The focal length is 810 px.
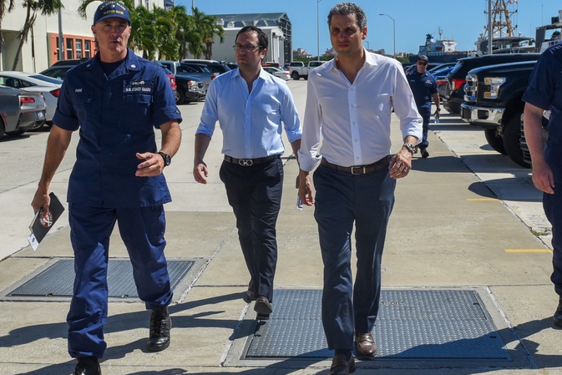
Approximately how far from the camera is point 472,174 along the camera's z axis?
1157cm

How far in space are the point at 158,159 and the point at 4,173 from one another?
8490 millimetres

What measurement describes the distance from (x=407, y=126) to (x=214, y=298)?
212 cm

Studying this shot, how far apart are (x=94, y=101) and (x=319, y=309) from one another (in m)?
2.09

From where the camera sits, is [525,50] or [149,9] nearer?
[525,50]

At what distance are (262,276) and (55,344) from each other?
132 centimetres

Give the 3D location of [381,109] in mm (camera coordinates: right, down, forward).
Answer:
(525, -407, 4234)

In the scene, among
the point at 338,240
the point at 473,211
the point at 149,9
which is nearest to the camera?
the point at 338,240

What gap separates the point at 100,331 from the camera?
13.6 feet

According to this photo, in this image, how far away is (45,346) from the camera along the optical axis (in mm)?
4807

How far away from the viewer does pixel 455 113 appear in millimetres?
22620

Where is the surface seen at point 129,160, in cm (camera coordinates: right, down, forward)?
(-79, -14, 430)

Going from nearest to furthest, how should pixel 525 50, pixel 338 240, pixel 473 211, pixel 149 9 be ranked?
pixel 338 240
pixel 473 211
pixel 525 50
pixel 149 9

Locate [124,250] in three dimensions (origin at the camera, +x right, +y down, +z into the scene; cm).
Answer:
(-135, 54, 713)

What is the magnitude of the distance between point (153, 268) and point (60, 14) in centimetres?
3555

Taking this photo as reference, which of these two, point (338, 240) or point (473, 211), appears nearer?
point (338, 240)

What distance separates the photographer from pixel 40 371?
443cm

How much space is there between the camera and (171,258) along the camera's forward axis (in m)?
6.79

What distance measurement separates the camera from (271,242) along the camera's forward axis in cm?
532

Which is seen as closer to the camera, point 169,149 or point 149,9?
point 169,149

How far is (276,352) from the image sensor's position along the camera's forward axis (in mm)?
4631

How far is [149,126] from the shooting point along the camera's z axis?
4400 millimetres

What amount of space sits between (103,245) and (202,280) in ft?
6.21
